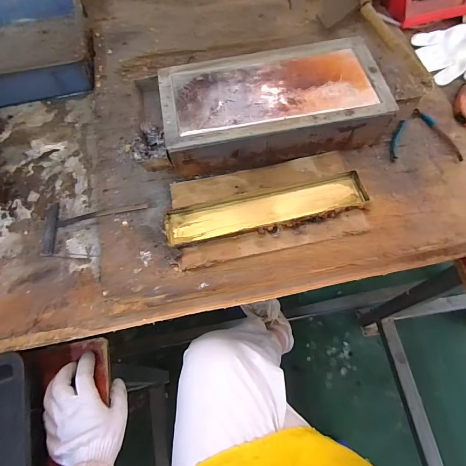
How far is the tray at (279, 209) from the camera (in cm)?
48.0
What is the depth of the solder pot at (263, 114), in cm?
51.1
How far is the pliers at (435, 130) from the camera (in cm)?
52.5
